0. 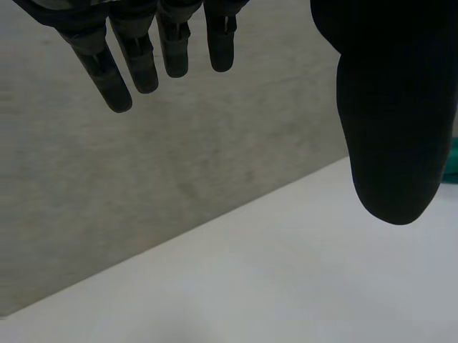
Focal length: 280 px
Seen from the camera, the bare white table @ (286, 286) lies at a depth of 0.395 m.
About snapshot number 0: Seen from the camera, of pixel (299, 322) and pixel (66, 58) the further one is pixel (66, 58).
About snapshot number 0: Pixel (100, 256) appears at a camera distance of 0.631 m.
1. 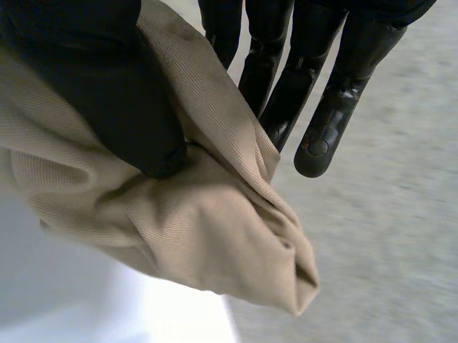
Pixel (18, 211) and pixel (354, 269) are 0.476 m apart.
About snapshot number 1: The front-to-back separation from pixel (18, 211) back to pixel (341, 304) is 0.253 m.
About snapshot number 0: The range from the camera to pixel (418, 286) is 0.330 m.
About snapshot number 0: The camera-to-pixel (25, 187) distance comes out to 0.558 m.
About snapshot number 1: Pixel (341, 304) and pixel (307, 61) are 0.471 m apart.
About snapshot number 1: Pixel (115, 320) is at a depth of 0.269 m.
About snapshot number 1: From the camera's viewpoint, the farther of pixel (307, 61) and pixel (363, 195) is pixel (363, 195).
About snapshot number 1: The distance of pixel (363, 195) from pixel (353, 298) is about 0.174 m.
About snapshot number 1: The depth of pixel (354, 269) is 0.473 m.
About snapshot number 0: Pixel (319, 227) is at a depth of 0.532 m.
